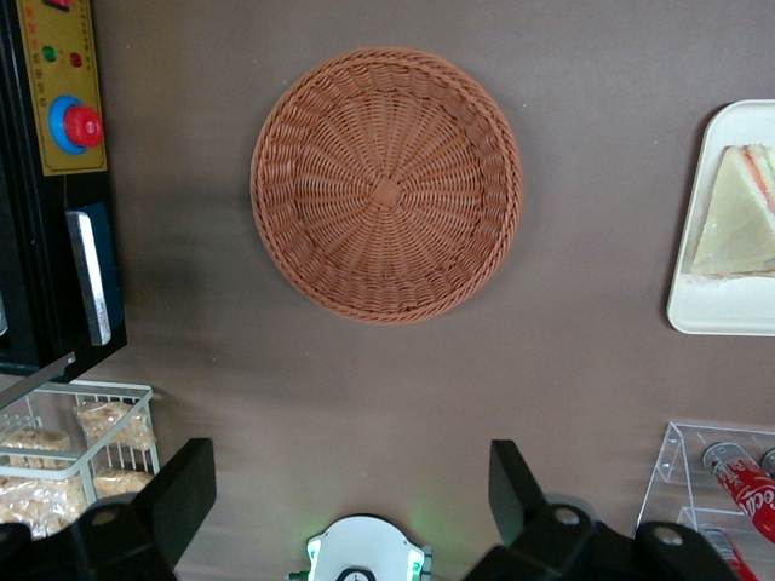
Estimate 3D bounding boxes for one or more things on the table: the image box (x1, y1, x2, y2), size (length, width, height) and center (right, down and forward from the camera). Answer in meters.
1. round wicker basket: [251, 47, 522, 323]; [0.282, 0.281, 0.059]; [-0.003, -0.109, 0.529] m

